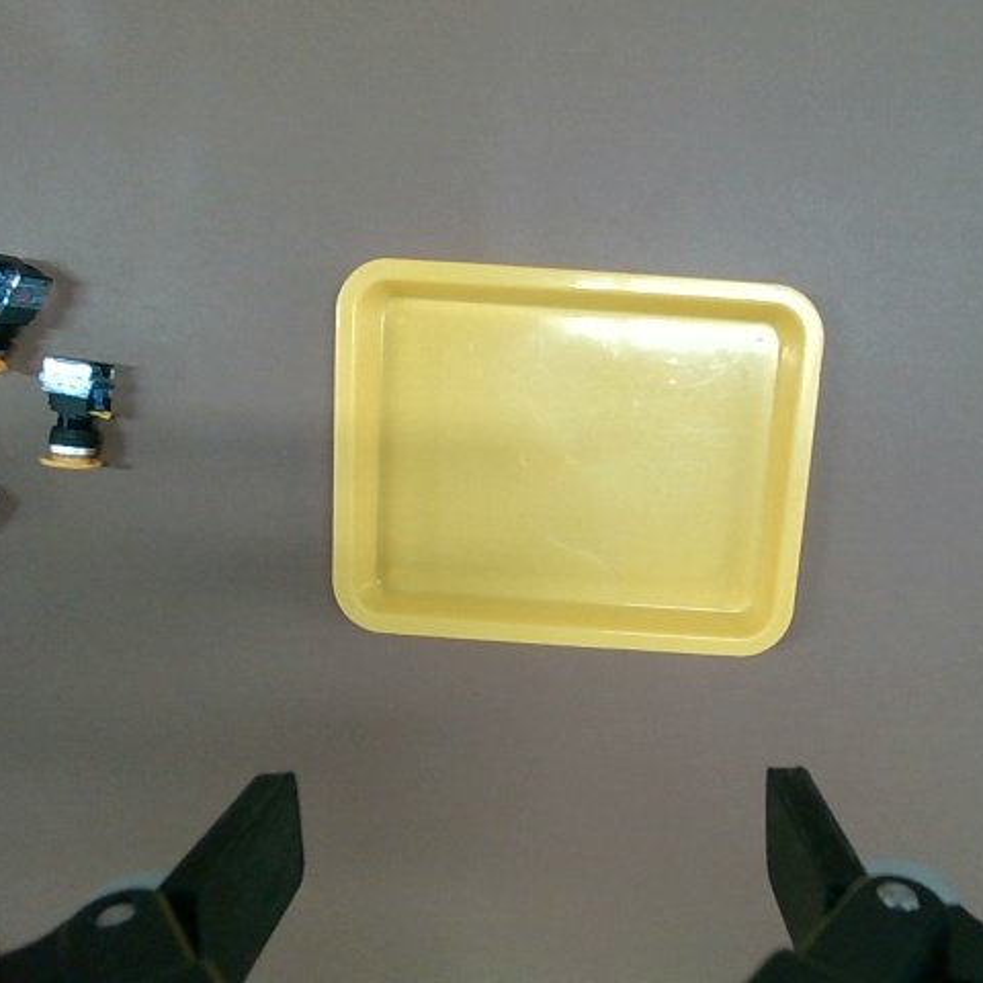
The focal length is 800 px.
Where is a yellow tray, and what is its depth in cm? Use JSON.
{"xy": [578, 457], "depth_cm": 58.1}
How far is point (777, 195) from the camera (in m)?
0.548
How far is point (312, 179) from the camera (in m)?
0.552
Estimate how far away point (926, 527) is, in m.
0.584
